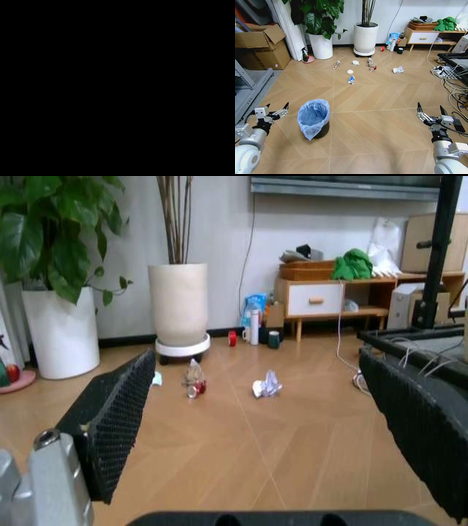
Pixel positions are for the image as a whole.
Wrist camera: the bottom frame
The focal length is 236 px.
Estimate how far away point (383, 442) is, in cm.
95.2
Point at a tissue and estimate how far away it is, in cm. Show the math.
Pixel: (267, 386)
Endpoints: (254, 396), (277, 378)
Size in the image = √((277 - 254)² + (396 - 378)²) = 29 px
Actual size ≈ 14.9 cm
Depth = focal length · actual size / size in the image = 236 · 14.9 / 29 = 121.3 cm
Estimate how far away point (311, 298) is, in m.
1.947
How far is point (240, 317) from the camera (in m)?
2.196
